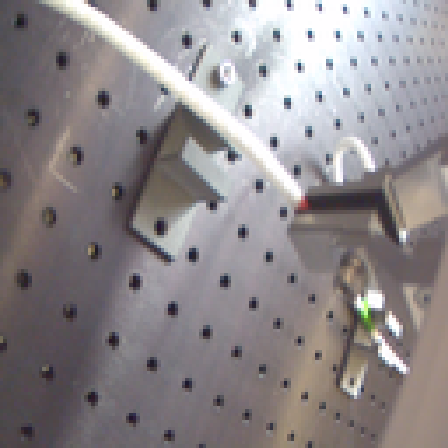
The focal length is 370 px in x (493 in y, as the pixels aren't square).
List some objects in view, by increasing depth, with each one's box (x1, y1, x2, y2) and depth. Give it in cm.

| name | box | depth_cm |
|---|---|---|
| gray metal bracket | [130, 46, 242, 259] | 17.3 |
| gray metal bracket | [340, 322, 371, 399] | 28.7 |

